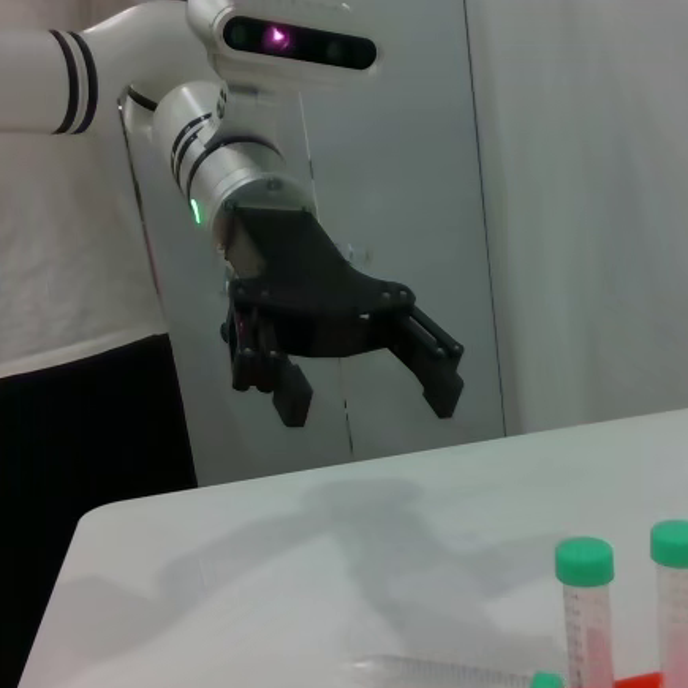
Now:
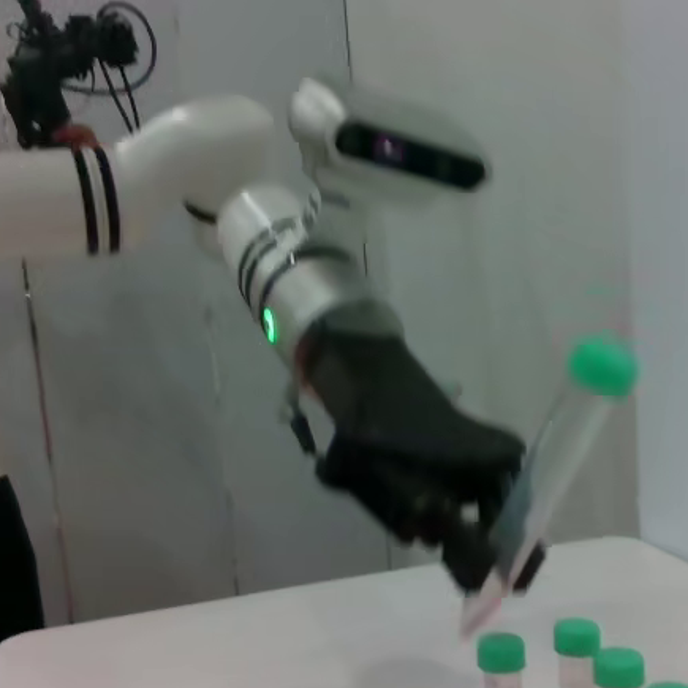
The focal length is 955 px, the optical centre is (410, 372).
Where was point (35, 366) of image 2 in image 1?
[141, 232]
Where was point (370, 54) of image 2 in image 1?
out of view
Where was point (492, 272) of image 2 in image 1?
[607, 110]
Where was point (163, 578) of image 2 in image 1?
[279, 439]
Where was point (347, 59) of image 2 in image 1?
out of view
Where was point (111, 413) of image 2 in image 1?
[218, 278]
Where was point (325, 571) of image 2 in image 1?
[437, 433]
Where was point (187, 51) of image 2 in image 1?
out of view
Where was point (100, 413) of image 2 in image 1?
[207, 278]
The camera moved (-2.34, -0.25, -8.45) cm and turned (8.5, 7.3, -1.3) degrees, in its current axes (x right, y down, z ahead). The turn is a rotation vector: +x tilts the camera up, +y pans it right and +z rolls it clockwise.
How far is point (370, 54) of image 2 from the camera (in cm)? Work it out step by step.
Match in image 1: out of view, so can't triangulate
Estimated depth ≈ 198.9 cm
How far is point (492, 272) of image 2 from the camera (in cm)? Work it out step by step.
Match in image 1: (607, 110)
Lens distortion: small
Corrected for the turn = (607, 110) rotated by (-8.5, -7.3, 1.3) degrees = (483, 264)
Shift in x = 483 − 492 = -9 px, too small to triangulate
Estimated depth ≈ 159.3 cm
